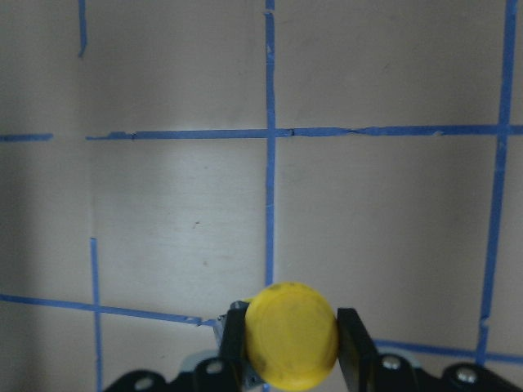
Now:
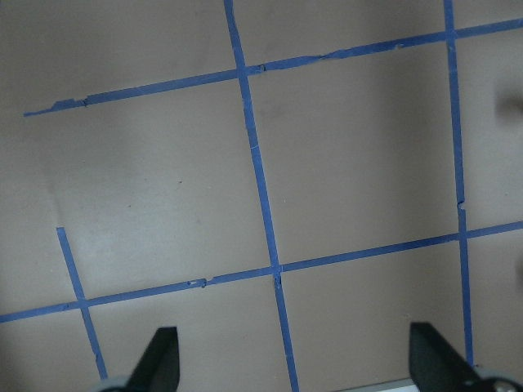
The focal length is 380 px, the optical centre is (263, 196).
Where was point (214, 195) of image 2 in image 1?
[224, 242]
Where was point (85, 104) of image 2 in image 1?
[133, 138]
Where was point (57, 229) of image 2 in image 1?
[91, 238]
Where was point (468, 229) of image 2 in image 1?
[488, 350]
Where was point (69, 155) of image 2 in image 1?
[111, 178]
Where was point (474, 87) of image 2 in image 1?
[522, 193]
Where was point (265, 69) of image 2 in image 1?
[293, 133]
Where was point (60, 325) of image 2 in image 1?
[75, 321]
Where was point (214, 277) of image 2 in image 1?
[209, 319]
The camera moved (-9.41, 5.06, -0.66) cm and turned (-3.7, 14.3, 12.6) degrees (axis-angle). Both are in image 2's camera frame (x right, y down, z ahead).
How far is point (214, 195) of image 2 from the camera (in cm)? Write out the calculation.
Same point in image 1: (224, 242)
Lens distortion: small
With the camera's turn undone = (224, 242) rotated by (3.7, -14.3, -12.6) degrees = (134, 238)
Shift in x = 134 - 214 = -80 px
Pixels from centre = 134 - 263 = -129 px
Depth = (focal length * move right - pixels from centre * move ahead) / shift = (380 * (-9.41) - (-129) * (-0.66)) / (-80) = (-3575.8 - 85.14) / (-80) = -3660.94 / (-80) = 45.8 cm
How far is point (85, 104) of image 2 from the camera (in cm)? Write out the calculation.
Same point in image 1: (133, 138)
Lens distortion: small
With the camera's turn undone = (133, 138) rotated by (3.7, -14.3, -12.6) degrees = (-2, 149)
Shift in x = -2 - 85 = -87 px
Pixels from centre = -2 - 263 = -265 px
Depth = (focal length * move right - pixels from centre * move ahead) / shift = (380 * (-9.41) - (-265) * (-0.66)) / (-87) = (-3575.8 - 174.9) / (-87) = -3750.7 / (-87) = 43.1 cm
